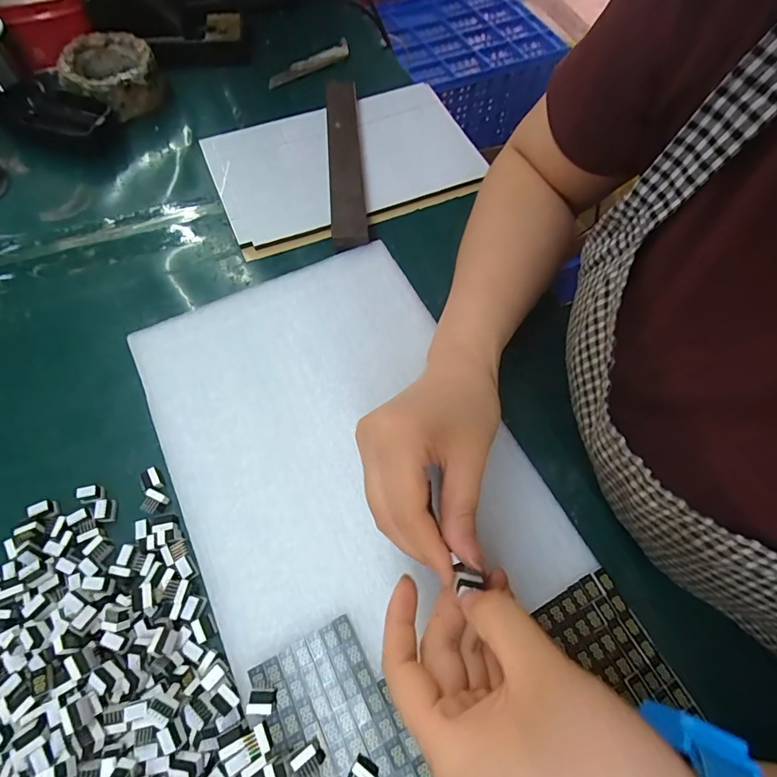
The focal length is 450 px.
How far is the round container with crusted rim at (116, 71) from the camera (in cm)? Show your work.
Edges: (57, 77), (163, 77)
Physical size ~ 10.6 cm
Size in the image = 163 - 57 = 106 px
Distance = focal length * physical size / size in the image = 450 * 10.6 / 106 = 45.0 cm
